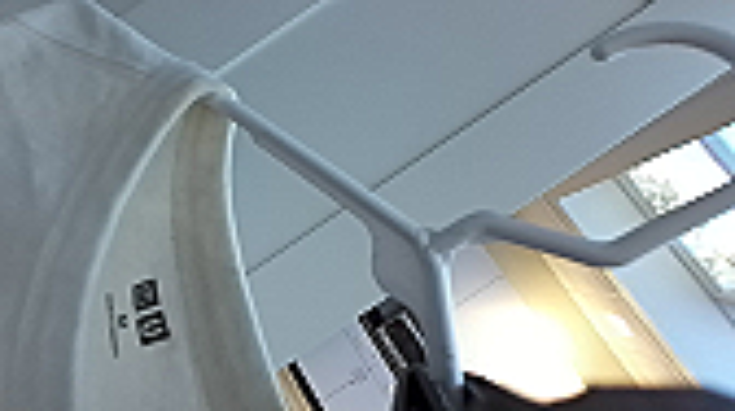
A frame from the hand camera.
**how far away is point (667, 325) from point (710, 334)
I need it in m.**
0.24m

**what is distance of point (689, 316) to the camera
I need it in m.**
2.44m

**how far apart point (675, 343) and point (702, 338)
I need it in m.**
0.15m

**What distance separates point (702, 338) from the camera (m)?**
2.40m

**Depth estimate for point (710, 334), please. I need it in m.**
2.40m

